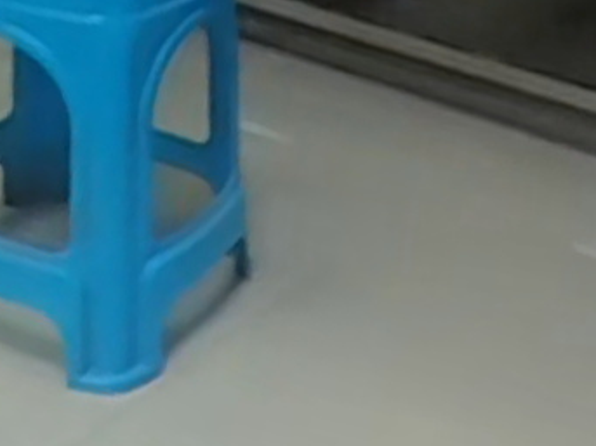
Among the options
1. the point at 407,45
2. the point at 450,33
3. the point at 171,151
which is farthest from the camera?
the point at 450,33

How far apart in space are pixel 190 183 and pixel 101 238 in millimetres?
244

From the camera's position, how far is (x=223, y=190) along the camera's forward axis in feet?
4.802

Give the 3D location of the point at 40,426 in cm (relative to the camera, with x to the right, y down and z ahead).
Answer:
(-37.2, 29.4, 186.4)

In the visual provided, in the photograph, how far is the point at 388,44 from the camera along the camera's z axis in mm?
1951

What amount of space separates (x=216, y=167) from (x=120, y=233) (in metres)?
0.210

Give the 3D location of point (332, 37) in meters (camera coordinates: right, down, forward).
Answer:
(0.055, -0.295, 2.031)

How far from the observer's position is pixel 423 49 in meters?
1.923

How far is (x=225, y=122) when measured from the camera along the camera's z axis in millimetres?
1468

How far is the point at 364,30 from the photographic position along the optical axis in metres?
1.977

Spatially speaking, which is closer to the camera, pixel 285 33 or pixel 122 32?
pixel 122 32

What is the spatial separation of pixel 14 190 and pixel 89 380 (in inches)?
14.30

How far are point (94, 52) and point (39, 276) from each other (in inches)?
9.69

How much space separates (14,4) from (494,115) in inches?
38.12

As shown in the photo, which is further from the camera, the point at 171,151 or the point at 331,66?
the point at 331,66

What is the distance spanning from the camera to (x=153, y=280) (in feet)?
4.541

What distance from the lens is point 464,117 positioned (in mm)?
2034

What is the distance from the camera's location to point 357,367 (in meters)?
1.970

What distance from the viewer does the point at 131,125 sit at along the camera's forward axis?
130.2 centimetres

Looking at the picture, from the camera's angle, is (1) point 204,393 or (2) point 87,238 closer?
(2) point 87,238

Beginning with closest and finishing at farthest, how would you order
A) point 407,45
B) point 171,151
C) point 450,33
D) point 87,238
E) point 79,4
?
point 79,4, point 87,238, point 171,151, point 407,45, point 450,33

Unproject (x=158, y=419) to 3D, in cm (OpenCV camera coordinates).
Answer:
(-21.6, 30.4, 200.3)

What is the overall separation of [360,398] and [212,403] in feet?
0.753
